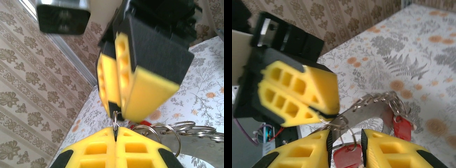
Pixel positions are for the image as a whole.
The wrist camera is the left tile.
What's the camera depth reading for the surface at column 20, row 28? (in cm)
67.9 cm
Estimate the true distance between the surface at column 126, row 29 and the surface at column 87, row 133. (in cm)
54.9 cm
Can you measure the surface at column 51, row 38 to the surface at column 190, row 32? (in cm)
85.5 cm
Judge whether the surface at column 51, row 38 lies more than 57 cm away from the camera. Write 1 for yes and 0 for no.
1
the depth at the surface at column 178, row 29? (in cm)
10.7 cm
